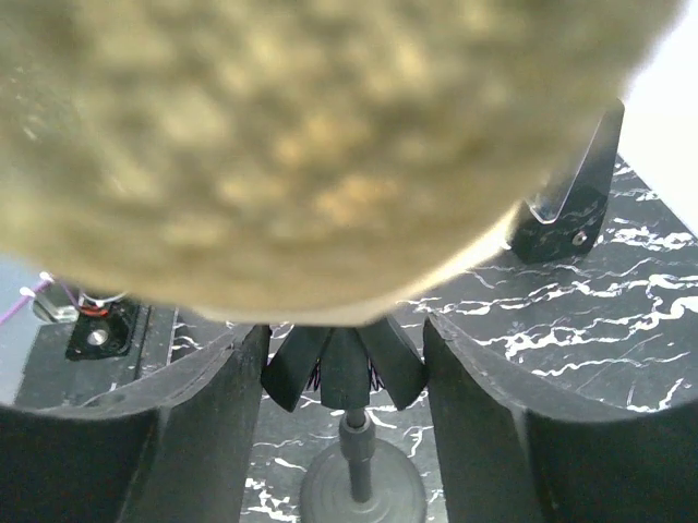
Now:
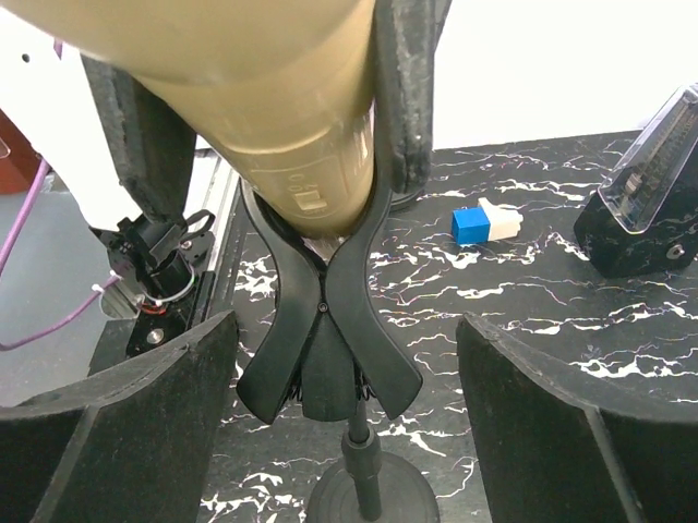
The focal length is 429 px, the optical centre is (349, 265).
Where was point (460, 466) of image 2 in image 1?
[409, 436]
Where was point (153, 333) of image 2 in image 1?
[94, 335]
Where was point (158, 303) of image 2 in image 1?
[99, 304]
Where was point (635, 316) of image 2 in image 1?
[550, 295]
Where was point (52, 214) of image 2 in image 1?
out of view
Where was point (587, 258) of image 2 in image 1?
[509, 247]
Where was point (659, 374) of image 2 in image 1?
[571, 342]
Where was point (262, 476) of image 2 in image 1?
hidden
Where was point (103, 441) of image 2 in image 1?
on the gripper
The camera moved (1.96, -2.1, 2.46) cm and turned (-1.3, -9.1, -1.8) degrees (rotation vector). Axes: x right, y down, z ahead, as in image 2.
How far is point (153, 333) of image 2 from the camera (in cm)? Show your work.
In image 1: (94, 335)
Lens distortion: small
Corrected for the turn = (94, 335) rotated by (1.3, 9.1, 1.8) degrees = (178, 314)
Shift in x = 178 - 153 = 25 px
Pixels from centre = 178 - 349 = -171 px
Depth = (focal length · move right - pixels from centre · move ahead) / shift = (429 · 1.96 - (-171) · 2.46) / 25 = (840.84 - (-420.66)) / 25 = 1261.5 / 25 = 50.5 cm
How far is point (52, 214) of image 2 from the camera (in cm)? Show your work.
In image 1: out of view, so can't triangulate
Depth ≈ 70.3 cm
